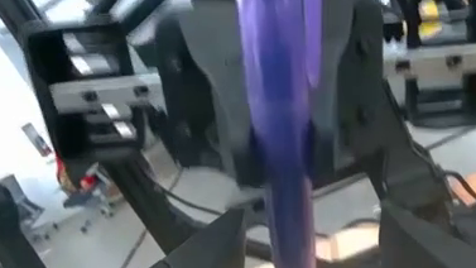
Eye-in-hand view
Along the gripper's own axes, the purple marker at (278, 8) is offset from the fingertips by 1.0cm left, 5.5cm up and 2.4cm back.
